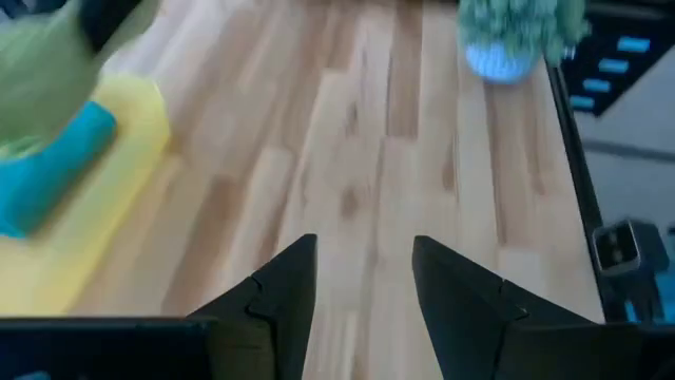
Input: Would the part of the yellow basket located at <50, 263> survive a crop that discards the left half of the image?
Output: no
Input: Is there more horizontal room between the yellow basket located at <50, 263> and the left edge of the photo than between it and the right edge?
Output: no
